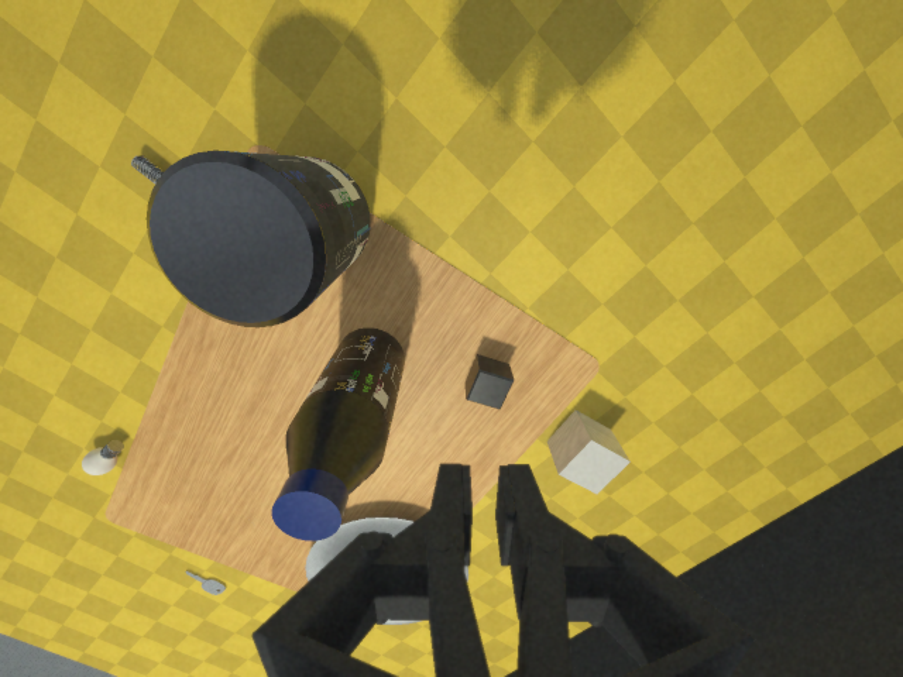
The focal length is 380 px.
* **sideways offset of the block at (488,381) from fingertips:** 1.8 centimetres to the right
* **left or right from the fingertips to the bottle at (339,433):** left
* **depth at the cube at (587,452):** 29.4 centimetres
